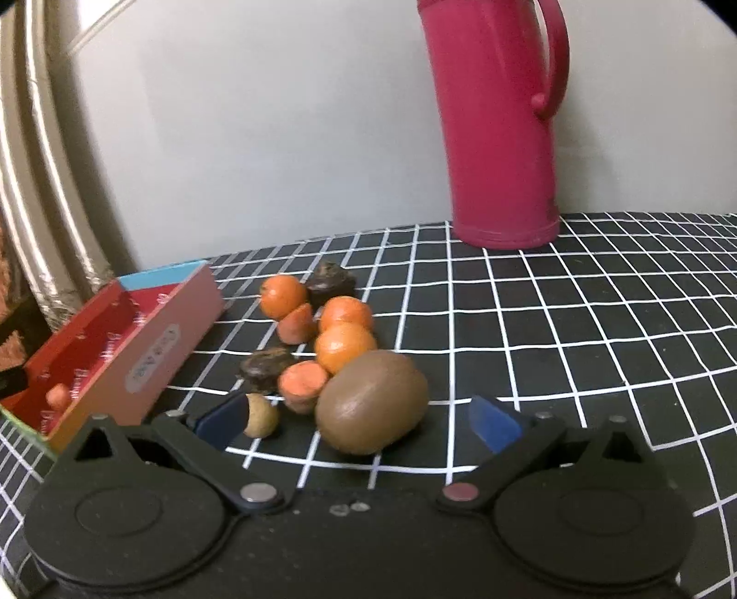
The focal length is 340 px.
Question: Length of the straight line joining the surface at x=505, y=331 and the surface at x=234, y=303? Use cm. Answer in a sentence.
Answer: The vector from the surface at x=505, y=331 to the surface at x=234, y=303 has a length of 27.1 cm.

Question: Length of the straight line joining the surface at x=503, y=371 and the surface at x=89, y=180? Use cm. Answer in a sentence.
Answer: The vector from the surface at x=503, y=371 to the surface at x=89, y=180 has a length of 79.7 cm.

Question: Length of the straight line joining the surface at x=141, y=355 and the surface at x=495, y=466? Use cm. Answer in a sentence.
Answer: The vector from the surface at x=141, y=355 to the surface at x=495, y=466 has a length of 25.5 cm.

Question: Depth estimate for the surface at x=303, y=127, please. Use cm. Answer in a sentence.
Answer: The surface at x=303, y=127 sits 41.6 cm from the camera.

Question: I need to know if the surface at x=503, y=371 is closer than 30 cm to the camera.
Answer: Yes.

